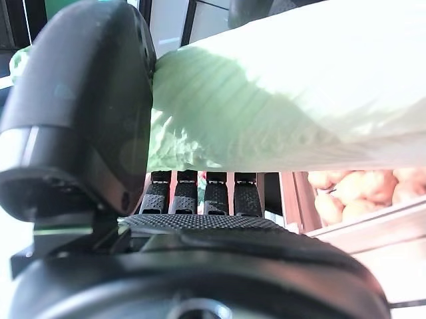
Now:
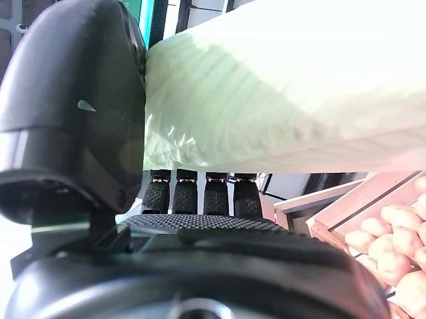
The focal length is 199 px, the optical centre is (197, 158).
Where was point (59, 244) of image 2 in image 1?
on the gripper
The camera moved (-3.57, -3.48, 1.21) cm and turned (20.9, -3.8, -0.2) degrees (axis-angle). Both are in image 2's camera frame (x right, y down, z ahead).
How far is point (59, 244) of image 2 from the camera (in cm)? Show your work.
In image 1: it moves with the camera, so can't triangulate
Depth by eye ≈ 4.9 cm
